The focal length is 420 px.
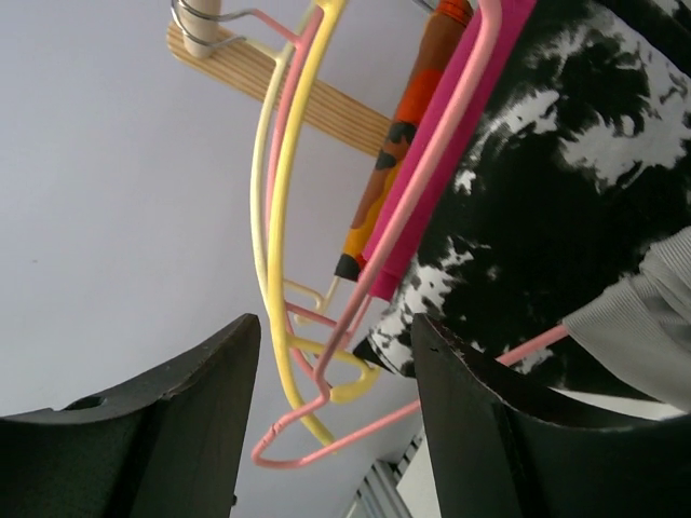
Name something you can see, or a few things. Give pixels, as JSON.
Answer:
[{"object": "thin pink hanger", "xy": [370, 428]}]

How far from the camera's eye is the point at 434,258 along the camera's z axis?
0.743 ft

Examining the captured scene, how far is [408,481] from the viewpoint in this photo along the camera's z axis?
28.10 inches

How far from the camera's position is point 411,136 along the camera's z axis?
0.350 m

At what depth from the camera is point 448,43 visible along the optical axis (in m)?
0.354

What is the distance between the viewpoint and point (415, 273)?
0.234m

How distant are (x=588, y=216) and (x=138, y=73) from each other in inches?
21.41

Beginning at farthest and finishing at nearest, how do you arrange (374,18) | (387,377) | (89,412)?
(387,377), (374,18), (89,412)

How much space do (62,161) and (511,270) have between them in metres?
0.557

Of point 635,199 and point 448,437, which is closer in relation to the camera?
point 448,437

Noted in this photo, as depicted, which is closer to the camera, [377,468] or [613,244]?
[613,244]

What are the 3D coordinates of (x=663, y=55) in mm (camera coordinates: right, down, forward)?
(172, -112, 226)

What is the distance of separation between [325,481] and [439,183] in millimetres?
700

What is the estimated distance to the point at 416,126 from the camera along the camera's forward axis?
349mm

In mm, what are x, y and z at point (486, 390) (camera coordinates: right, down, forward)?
(27, 25, 81)

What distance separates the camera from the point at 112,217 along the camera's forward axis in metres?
0.560

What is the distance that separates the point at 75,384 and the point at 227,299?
0.240m

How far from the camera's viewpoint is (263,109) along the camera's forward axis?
1.031 feet
